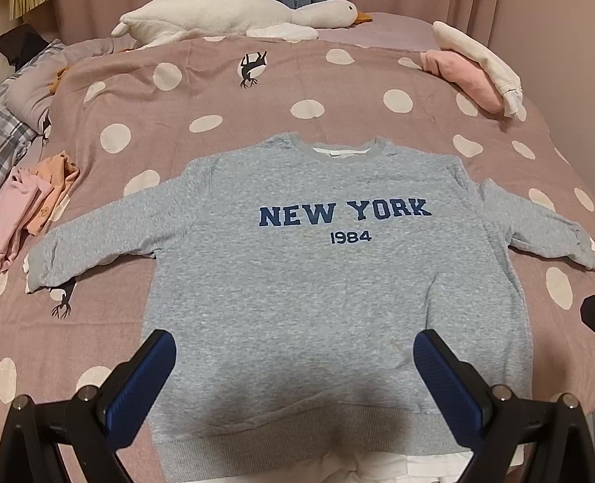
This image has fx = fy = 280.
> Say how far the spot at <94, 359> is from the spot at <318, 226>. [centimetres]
approximately 30.6 cm
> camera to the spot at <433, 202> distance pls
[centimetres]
approximately 35.4 cm
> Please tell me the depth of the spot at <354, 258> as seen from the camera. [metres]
approximately 0.305 m
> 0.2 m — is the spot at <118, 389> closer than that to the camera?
yes
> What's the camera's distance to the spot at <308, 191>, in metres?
approximately 0.372 m
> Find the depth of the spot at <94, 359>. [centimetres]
approximately 23.1 cm
